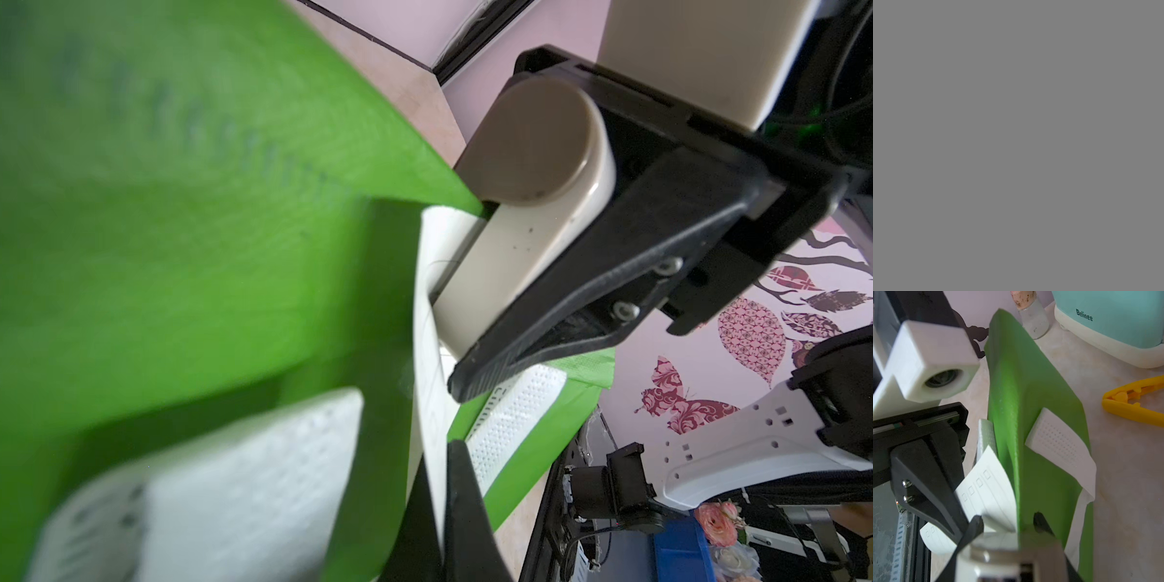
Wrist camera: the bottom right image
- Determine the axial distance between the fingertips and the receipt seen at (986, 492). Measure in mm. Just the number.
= 7
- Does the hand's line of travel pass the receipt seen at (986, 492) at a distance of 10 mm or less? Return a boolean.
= False
